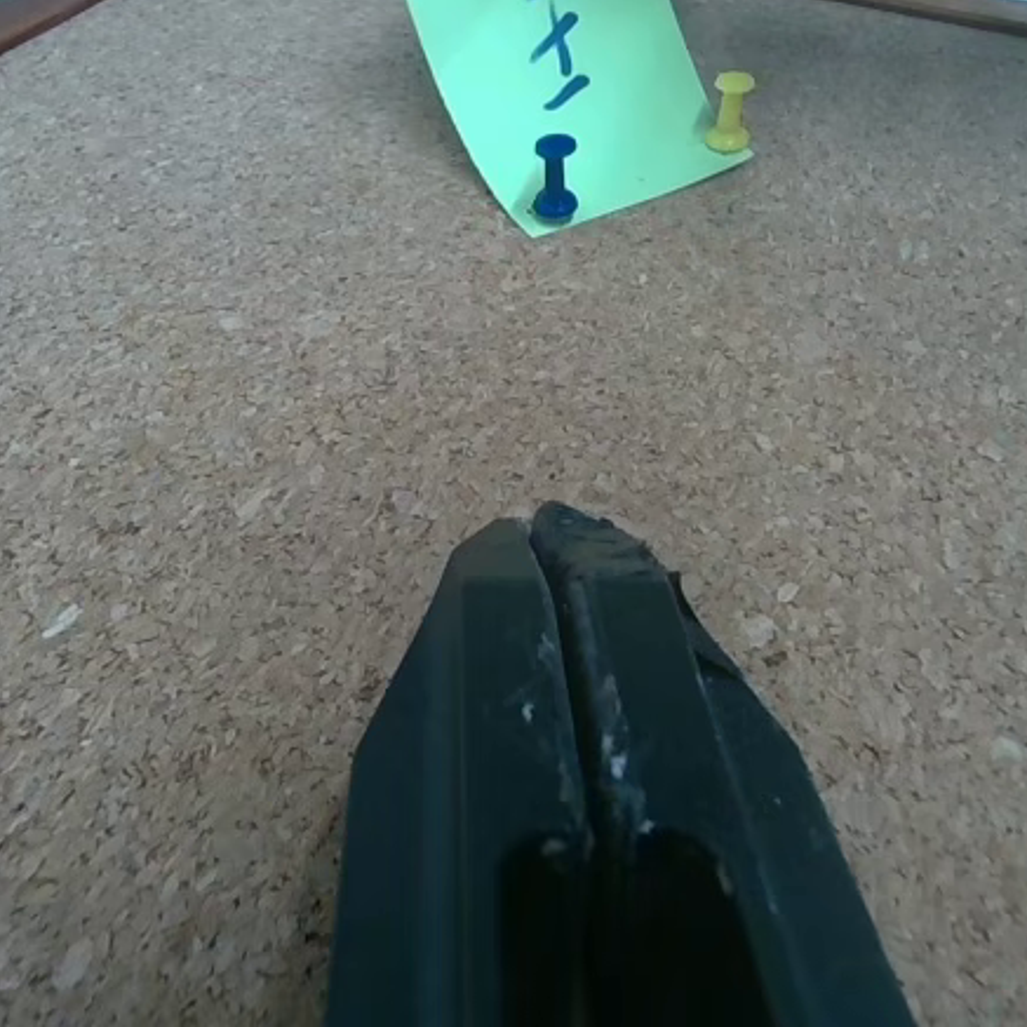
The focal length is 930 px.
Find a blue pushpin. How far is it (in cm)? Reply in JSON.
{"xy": [558, 177], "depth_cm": 15.4}
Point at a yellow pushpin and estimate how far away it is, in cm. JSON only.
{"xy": [732, 109], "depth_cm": 16.9}
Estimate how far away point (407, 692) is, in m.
0.076
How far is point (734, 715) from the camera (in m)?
0.071
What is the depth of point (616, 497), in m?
0.116
